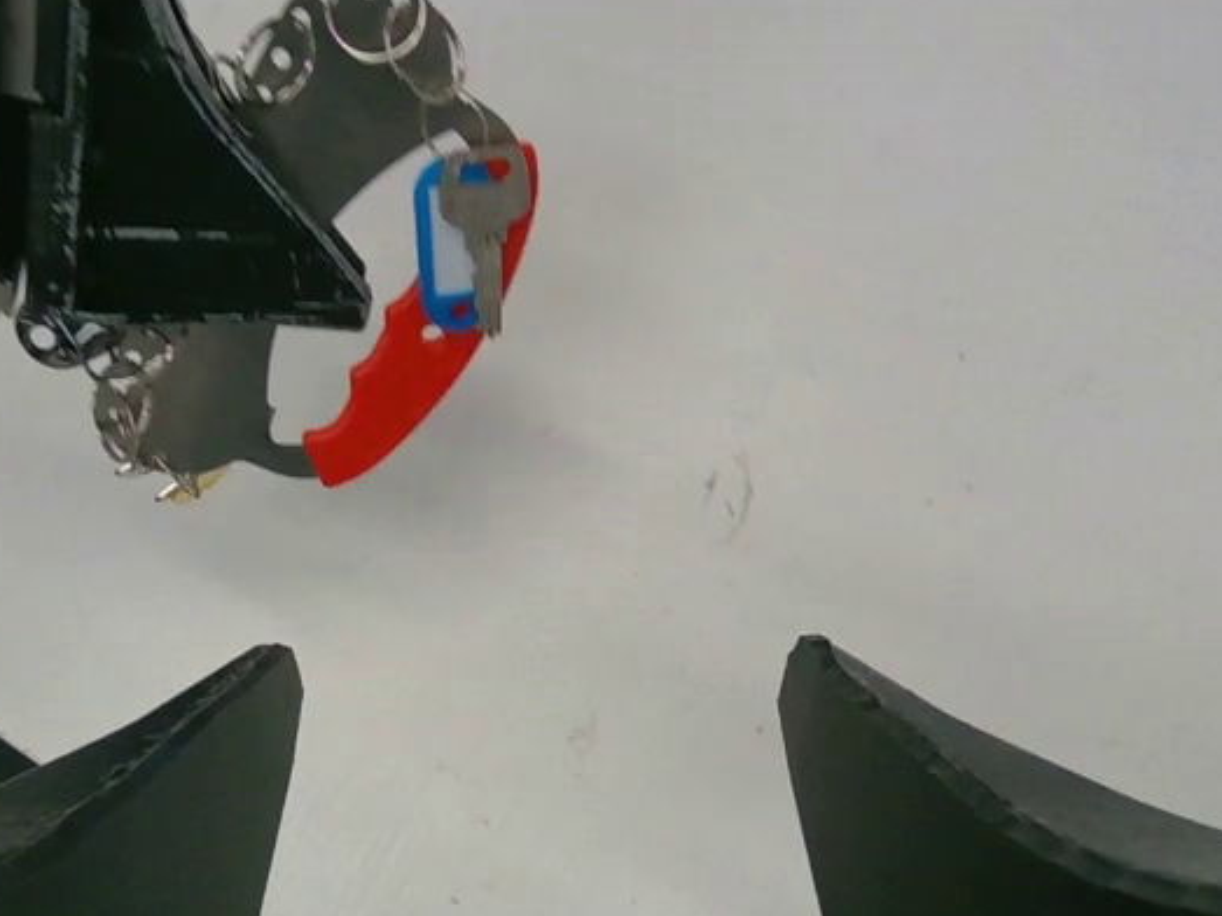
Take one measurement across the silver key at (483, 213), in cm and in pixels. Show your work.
True size ≈ 4.9 cm
Endpoints: (483, 148), (483, 335)
Size in pixels = 335 − 148 = 187 px
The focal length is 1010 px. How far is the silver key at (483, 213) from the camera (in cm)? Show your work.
Distance from the camera = focal length × true size / size in pixels = 1010 × 4.9 / 187 = 26.5 cm
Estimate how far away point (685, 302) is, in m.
0.465
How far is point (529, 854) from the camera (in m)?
0.361
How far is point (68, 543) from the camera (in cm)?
46.5
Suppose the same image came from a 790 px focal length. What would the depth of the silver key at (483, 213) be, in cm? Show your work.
Distance from the camera = focal length × true size / size in pixels = 790 × 4.9 / 187 = 20.7 cm
